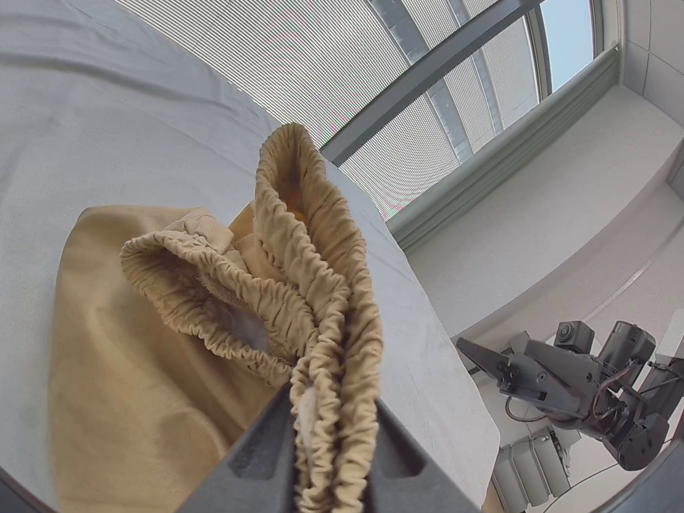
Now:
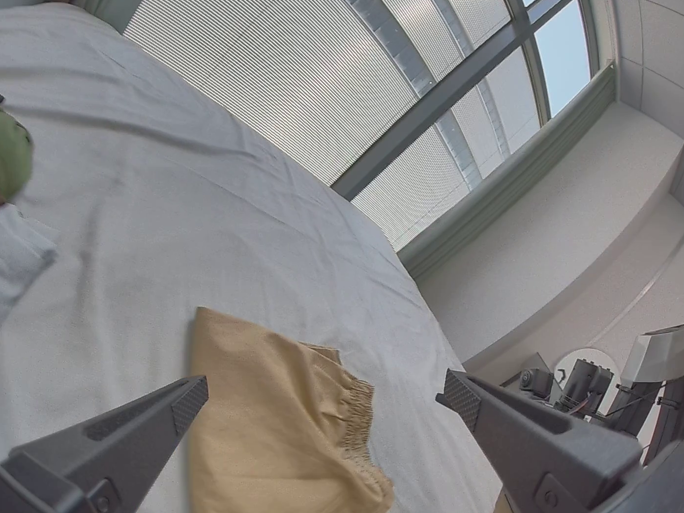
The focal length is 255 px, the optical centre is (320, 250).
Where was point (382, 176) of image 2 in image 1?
[371, 144]
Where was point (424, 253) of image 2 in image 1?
[411, 226]
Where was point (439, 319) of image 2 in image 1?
[426, 296]
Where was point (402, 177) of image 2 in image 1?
[392, 146]
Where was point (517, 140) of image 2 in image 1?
[512, 116]
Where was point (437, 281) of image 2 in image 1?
[425, 254]
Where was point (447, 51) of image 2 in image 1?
[444, 22]
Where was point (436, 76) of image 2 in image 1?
[431, 46]
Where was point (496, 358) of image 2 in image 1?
[484, 334]
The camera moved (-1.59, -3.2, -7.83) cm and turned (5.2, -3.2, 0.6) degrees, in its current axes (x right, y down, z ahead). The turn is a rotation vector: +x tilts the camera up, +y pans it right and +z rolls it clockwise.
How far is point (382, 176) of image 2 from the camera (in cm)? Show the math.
Match in image 1: (371, 144)
Lens distortion: small
Without the rotation = (371, 144) rotated by (-5.2, 3.2, -0.6) degrees = (383, 169)
Shift in y = 169 − 176 = -7 px, too small to triangulate
Depth ≈ 146.6 cm
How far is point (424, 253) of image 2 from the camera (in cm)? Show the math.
Match in image 1: (411, 226)
Lens distortion: small
Without the rotation = (411, 226) rotated by (-5.2, 3.2, -0.6) degrees = (427, 248)
Shift in y = 248 − 253 = -5 px, too small to triangulate
Depth ≈ 183.2 cm
